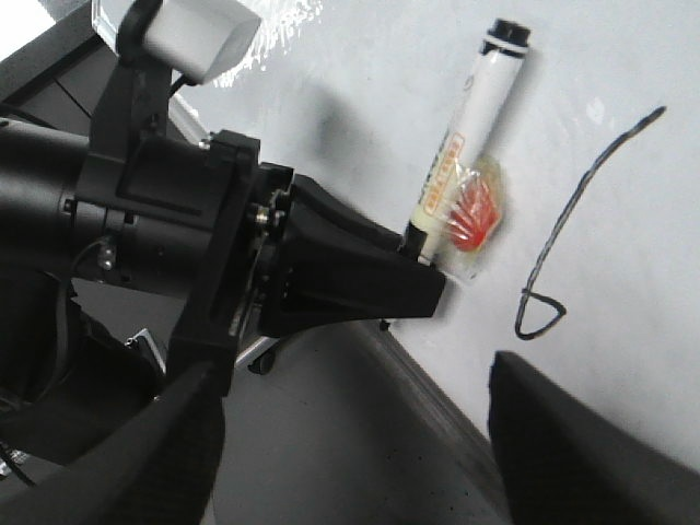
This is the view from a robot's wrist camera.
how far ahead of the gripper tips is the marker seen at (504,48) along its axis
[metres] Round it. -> Estimated 0.11m.
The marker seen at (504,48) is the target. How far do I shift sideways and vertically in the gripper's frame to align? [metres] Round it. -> Shift 0.06m right and 0.07m up.
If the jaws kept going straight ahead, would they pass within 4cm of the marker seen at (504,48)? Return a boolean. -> false
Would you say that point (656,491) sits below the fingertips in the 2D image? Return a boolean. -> True.
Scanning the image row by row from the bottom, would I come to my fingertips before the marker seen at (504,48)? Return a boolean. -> True.
